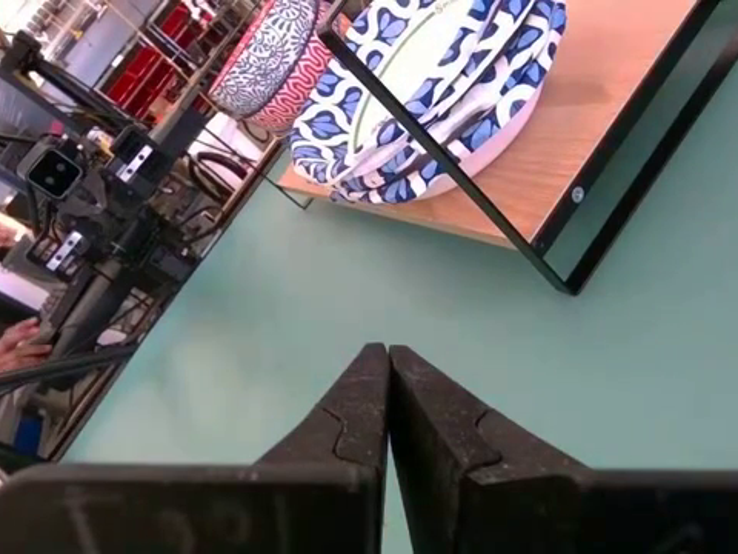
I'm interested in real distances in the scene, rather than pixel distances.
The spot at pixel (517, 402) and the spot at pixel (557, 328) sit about 4.3 centimetres from each other.
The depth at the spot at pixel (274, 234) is 61.5 centimetres.
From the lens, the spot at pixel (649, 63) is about 24.9 centimetres away.
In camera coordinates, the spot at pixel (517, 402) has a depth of 24.4 centimetres.
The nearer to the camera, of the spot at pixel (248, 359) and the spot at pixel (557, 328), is the spot at pixel (557, 328).
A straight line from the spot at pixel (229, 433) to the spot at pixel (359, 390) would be 38.0 centimetres long.
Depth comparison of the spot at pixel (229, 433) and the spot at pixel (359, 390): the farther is the spot at pixel (229, 433).
